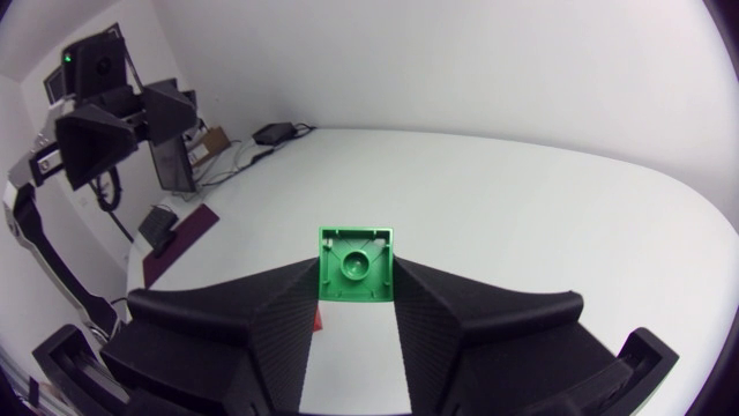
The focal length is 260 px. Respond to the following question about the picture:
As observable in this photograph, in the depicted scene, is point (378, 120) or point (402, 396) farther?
point (378, 120)

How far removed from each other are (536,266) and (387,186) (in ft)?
1.127

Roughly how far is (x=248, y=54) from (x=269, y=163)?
1.948 feet

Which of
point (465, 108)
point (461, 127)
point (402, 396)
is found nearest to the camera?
point (402, 396)

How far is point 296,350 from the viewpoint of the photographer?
6.4 cm

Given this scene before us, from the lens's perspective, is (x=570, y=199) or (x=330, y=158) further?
(x=330, y=158)

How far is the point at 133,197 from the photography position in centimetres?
196.8

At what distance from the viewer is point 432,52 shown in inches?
21.41

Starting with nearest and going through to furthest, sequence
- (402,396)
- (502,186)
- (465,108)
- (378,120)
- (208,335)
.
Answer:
(208,335) → (402,396) → (502,186) → (465,108) → (378,120)

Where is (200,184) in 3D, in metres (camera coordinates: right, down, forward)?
(-0.767, -0.050, 1.101)

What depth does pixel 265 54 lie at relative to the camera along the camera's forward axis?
0.973 meters

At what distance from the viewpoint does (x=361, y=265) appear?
102 millimetres

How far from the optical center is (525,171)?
1.427 ft

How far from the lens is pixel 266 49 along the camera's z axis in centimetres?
93.9

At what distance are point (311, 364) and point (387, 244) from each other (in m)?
0.287

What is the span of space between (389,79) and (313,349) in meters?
0.665

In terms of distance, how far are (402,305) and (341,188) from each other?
53.6 cm

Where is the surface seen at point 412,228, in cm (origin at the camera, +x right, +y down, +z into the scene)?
(8.9, 5.6, 43.3)

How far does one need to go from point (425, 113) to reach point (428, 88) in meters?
0.079

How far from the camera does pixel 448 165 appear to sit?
53.7cm

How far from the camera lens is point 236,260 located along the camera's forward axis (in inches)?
20.84

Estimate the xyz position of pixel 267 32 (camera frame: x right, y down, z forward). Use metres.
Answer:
(-0.370, -0.648, 0.863)

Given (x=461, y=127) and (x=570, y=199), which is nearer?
(x=570, y=199)
